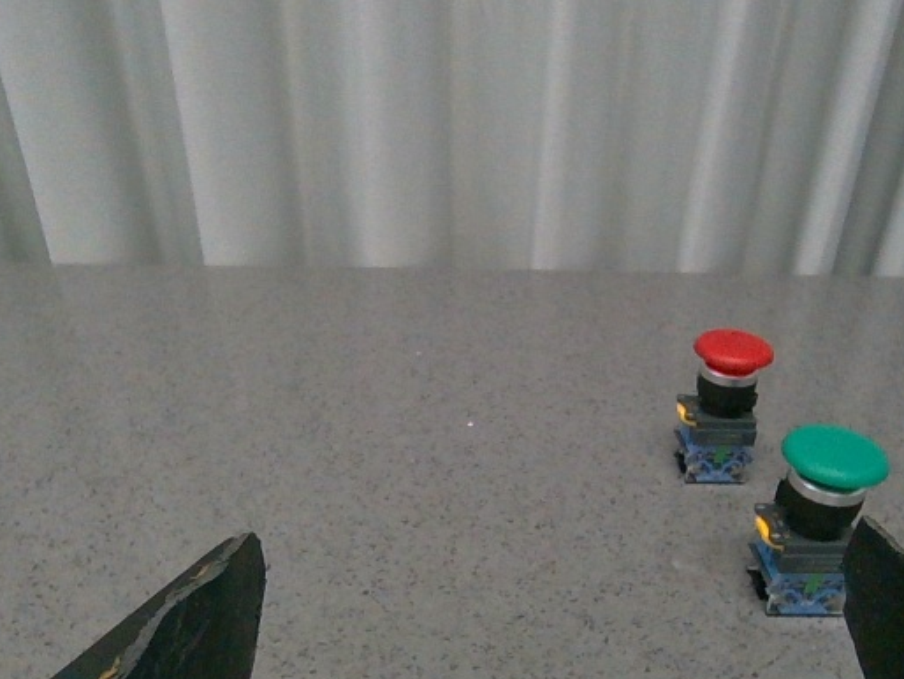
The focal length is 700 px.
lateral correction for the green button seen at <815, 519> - right
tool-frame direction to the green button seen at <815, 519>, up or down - down
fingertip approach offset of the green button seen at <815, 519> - 5.4in
